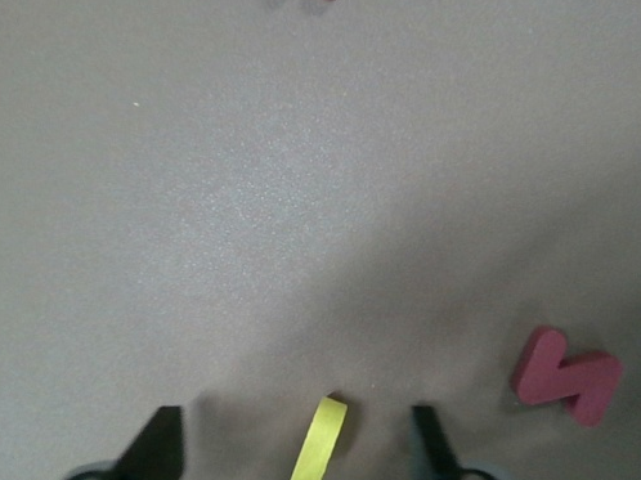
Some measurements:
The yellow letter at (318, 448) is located 1.0 in from the end effector's fingertips.
